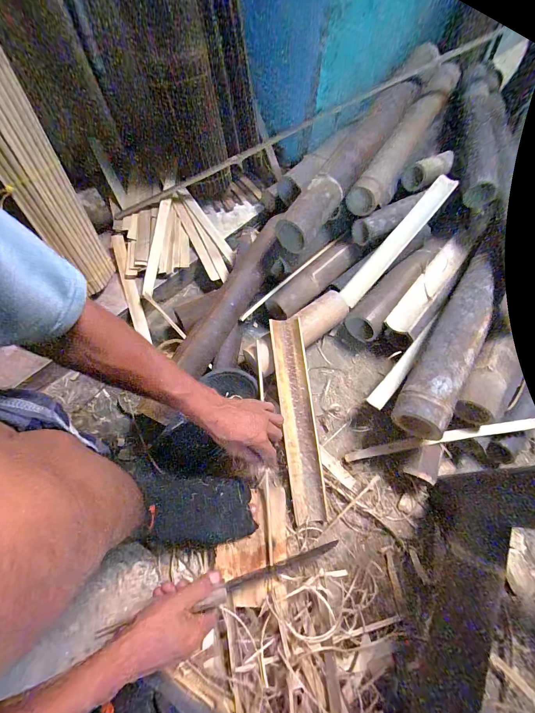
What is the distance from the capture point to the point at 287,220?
0.539 metres

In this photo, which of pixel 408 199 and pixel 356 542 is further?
pixel 408 199

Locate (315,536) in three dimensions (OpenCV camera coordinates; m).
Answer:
(0.082, 0.306, 0.513)

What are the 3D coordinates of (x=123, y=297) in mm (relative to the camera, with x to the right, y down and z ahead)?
(-301, -124, 631)

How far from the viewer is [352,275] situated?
669 millimetres

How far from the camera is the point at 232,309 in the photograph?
588 mm

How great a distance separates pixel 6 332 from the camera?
238mm

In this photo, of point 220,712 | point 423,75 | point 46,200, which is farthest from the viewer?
point 423,75

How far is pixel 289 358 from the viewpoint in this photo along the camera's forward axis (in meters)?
0.578

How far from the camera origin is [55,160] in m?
0.479

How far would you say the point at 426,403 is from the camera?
1.550ft

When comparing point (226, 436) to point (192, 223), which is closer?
point (226, 436)

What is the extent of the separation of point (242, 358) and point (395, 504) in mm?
398

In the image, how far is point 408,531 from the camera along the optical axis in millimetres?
519

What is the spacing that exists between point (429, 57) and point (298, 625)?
1063mm

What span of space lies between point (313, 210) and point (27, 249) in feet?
1.498

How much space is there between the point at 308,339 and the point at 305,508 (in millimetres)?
319

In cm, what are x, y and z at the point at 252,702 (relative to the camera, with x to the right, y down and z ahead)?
(-2.0, 47.8, 41.6)

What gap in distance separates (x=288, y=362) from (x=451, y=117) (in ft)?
2.389

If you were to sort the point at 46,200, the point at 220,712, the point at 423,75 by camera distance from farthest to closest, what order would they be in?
1. the point at 423,75
2. the point at 46,200
3. the point at 220,712

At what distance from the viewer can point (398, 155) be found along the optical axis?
0.670 metres

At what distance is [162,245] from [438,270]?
2.012 feet

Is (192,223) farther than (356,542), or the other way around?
(192,223)
